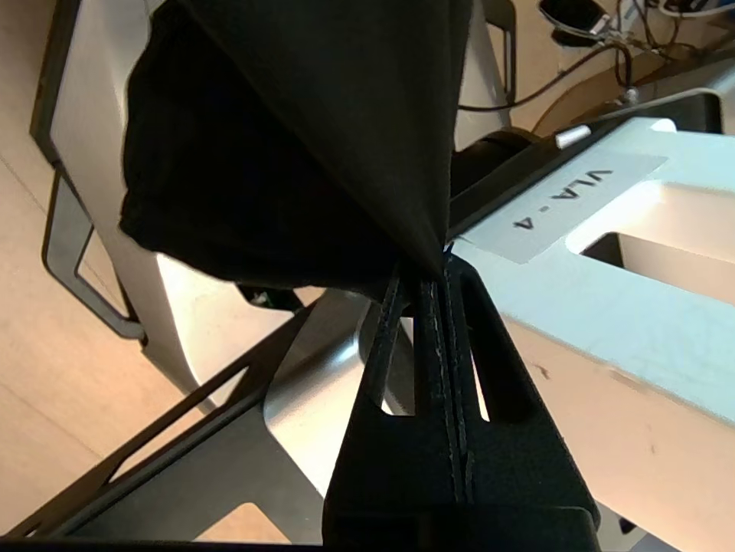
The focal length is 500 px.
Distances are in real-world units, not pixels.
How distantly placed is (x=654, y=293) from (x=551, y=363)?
0.046 m

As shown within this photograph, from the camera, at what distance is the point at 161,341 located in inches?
22.59

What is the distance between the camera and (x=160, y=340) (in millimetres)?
572

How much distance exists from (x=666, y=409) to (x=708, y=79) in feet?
0.783

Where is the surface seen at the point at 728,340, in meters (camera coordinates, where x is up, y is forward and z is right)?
(-0.021, 0.153, 0.116)

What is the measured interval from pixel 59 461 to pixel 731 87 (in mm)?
1016

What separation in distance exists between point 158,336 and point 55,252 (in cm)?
14.3

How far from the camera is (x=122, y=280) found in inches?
20.50

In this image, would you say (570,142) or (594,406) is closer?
(594,406)

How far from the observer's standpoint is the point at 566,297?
0.645 feet

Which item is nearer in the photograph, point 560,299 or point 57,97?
point 560,299

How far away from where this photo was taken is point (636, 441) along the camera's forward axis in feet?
0.561

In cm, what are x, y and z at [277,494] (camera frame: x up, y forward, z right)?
(-10.2, 23.2, -4.2)

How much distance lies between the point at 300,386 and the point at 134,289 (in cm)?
37.2

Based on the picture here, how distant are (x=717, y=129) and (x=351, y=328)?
25.5cm

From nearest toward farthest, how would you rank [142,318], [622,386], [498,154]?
[622,386] → [498,154] → [142,318]

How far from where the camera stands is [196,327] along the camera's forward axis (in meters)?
0.566

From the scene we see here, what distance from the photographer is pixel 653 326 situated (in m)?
0.169

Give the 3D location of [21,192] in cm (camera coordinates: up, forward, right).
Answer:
(10.2, 63.0, -42.6)

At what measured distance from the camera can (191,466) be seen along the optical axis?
210mm

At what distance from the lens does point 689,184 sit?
0.220 metres

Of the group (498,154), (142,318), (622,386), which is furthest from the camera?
(142,318)

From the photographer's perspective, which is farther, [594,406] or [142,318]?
[142,318]
